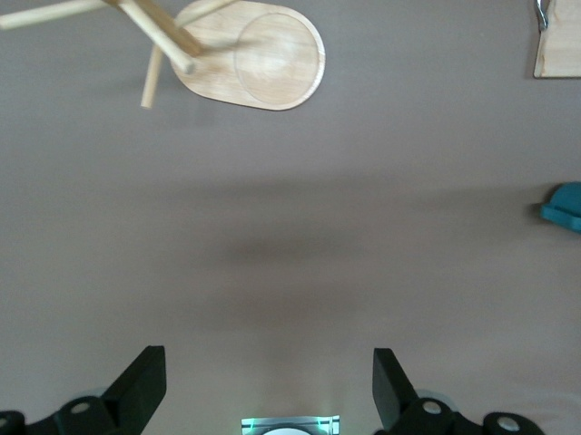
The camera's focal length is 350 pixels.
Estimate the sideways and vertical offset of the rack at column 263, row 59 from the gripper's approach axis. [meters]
left by 0.032 m and up by 0.262 m
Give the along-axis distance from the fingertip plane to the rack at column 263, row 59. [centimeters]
35.5 cm
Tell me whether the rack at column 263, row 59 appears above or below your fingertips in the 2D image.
above
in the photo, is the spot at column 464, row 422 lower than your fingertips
yes
